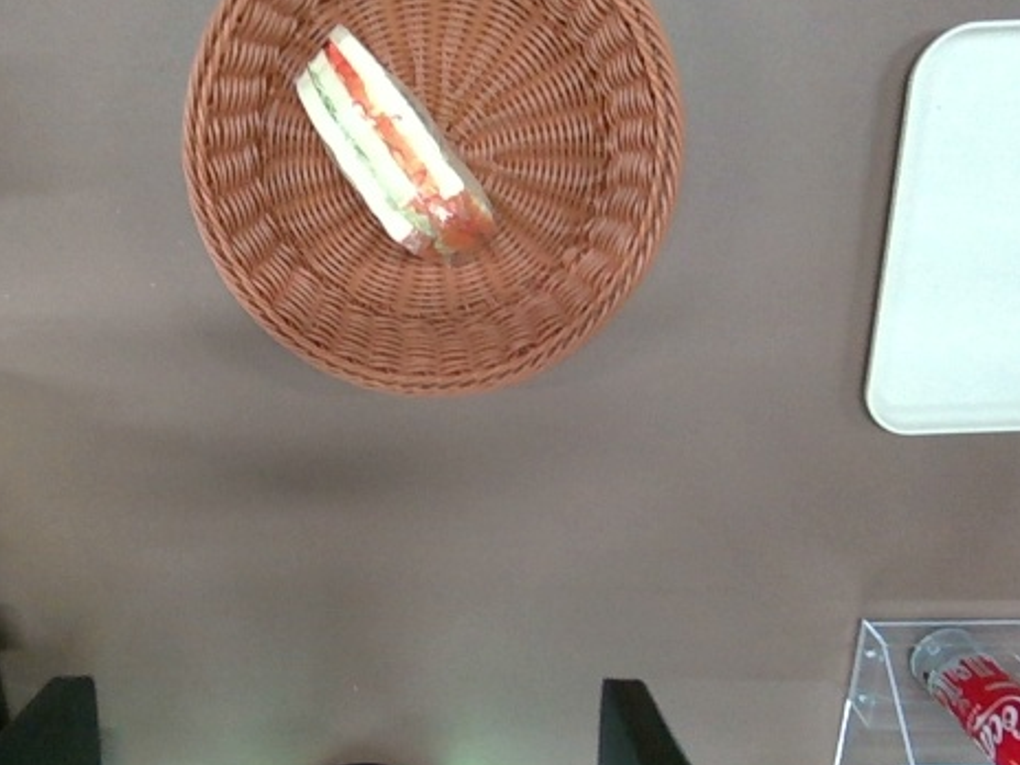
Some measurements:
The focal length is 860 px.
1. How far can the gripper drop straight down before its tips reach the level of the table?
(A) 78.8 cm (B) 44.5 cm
(B)
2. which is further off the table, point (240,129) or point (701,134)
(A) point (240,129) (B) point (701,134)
(A)
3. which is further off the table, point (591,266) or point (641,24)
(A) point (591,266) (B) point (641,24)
(B)
